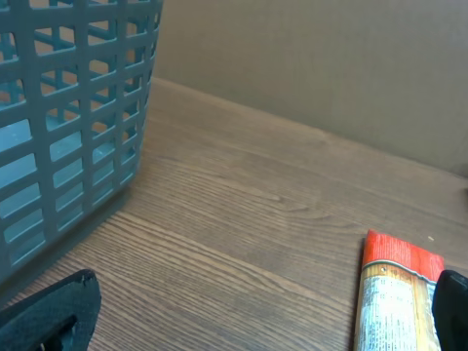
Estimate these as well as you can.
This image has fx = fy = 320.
- shift to point the fingers at the grey plastic basket at [51, 58]: Left 4 inches, then up 2 inches.
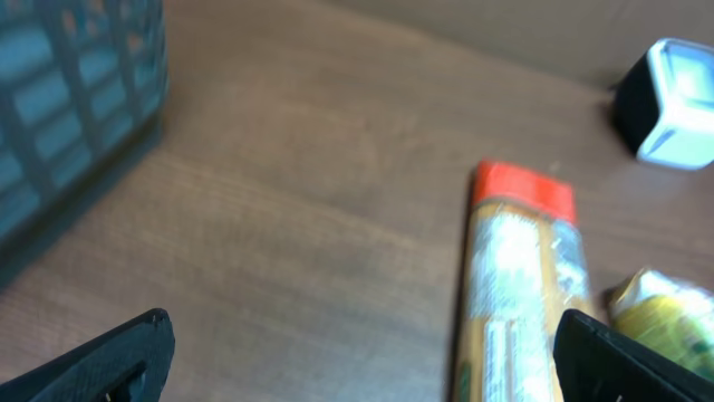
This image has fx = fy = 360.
- shift to point the fingers at the grey plastic basket at [83, 46]: Left 5 inches, then up 2 inches.
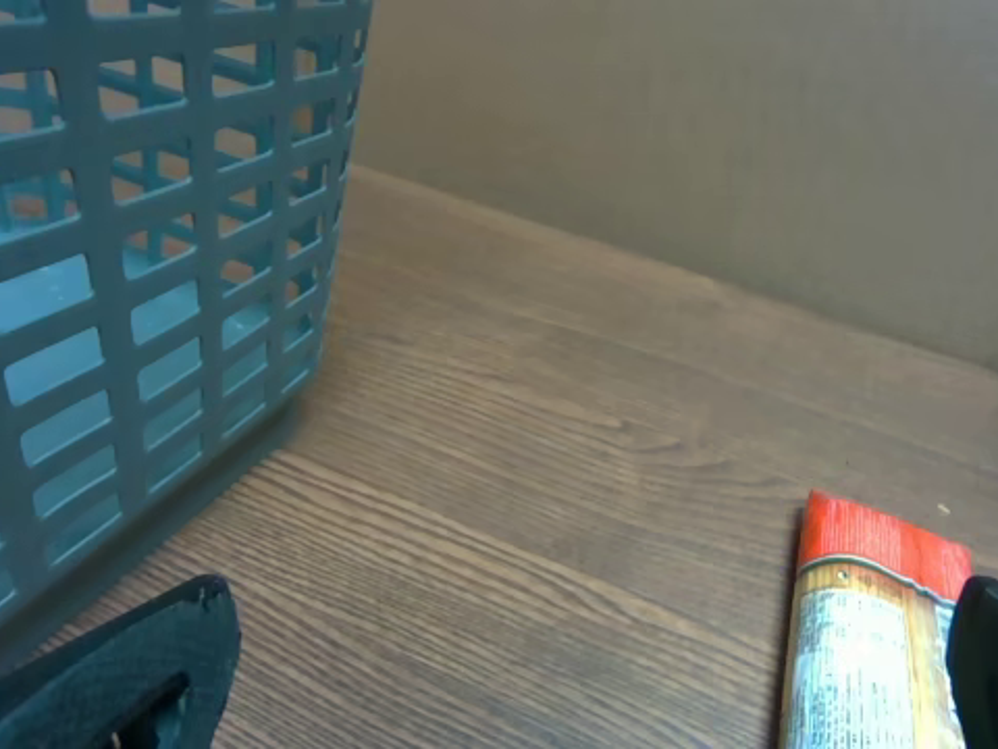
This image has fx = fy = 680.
- shift to point the fingers at the grey plastic basket at [134, 123]: Left 4 inches, then up 2 inches.
